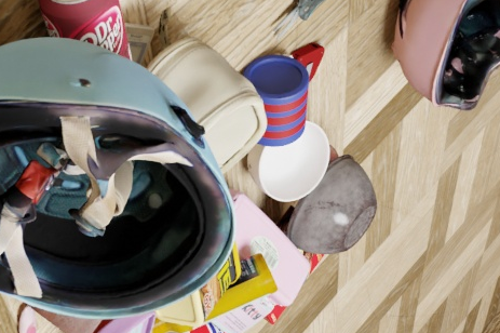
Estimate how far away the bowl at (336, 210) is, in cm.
131.9
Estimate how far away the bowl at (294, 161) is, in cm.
124.2
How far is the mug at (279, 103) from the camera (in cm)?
115.2
